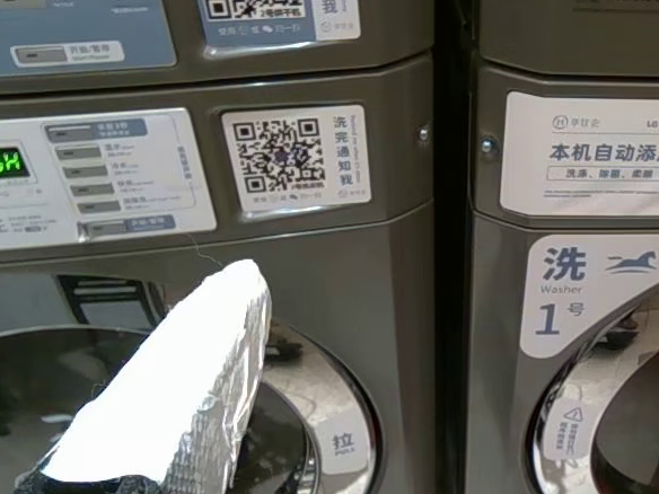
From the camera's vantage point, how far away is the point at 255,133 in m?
0.558

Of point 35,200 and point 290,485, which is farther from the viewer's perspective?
point 290,485

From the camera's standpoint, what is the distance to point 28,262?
613 mm

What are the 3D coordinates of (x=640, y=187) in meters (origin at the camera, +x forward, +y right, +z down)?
(0.551, 0.244, -0.049)

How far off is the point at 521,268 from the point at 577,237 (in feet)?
0.185

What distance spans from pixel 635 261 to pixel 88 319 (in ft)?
1.537

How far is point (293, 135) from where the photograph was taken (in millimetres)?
562

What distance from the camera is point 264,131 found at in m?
0.557

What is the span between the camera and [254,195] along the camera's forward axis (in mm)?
590

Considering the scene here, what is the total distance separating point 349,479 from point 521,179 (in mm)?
429

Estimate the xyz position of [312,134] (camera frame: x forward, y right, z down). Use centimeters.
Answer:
(56.1, -1.0, -8.2)

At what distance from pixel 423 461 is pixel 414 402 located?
0.118 m

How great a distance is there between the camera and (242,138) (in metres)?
0.559

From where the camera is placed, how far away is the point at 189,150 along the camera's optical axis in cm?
56.0

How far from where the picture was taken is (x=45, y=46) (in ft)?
1.669

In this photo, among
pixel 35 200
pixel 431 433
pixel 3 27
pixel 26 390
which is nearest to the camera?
pixel 3 27

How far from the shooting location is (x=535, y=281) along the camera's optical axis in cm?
62.3

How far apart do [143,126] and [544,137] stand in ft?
0.927

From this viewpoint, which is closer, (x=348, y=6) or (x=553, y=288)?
(x=348, y=6)

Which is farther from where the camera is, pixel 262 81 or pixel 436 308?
pixel 436 308

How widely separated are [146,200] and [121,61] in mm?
107

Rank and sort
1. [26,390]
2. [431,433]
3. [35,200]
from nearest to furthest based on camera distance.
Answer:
[35,200] → [26,390] → [431,433]

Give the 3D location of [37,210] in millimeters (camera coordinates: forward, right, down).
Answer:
(585, -205, -24)
